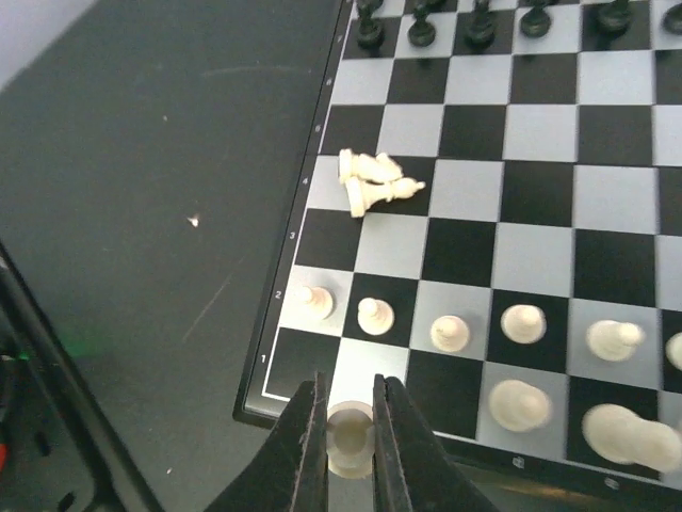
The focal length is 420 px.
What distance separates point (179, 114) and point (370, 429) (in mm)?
265

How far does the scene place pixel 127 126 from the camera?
29.9 cm

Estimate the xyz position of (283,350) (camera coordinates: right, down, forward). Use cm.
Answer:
(-2.5, 4.4, 19.9)

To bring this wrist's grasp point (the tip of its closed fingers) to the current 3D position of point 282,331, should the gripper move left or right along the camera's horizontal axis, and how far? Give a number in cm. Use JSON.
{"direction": "left", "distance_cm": 2.9}

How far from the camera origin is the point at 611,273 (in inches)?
6.77

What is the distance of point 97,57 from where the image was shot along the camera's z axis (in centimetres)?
33.7

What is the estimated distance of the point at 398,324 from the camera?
0.188 meters

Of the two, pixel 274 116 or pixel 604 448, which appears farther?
pixel 274 116

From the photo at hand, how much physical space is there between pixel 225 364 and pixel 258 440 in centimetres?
4.2

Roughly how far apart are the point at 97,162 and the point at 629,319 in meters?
0.330

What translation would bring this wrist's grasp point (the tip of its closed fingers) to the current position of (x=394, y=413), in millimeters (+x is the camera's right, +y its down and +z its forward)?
(7, -6, -24)

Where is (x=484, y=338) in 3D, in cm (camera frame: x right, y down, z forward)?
(6.3, 3.5, 17.7)

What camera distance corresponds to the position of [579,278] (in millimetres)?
175

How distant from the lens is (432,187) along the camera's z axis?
20.5cm

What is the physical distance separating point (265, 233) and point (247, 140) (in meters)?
0.068

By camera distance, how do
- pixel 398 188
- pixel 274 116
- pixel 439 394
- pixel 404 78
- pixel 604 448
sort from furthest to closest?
pixel 274 116, pixel 404 78, pixel 398 188, pixel 439 394, pixel 604 448

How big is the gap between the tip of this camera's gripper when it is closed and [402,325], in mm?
96

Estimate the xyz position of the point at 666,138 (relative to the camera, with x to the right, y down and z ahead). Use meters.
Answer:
(0.147, -0.053, 0.184)

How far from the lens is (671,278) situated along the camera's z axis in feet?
0.544

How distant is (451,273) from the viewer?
7.45 inches

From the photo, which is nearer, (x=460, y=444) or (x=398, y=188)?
(x=460, y=444)

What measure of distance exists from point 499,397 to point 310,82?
21.2 centimetres

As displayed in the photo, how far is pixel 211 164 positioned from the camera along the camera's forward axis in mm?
267

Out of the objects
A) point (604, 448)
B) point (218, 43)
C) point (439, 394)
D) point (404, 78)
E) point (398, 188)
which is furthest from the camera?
point (218, 43)

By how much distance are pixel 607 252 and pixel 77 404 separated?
282 millimetres

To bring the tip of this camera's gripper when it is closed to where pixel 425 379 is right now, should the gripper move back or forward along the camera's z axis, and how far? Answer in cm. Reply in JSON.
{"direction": "forward", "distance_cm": 8.2}
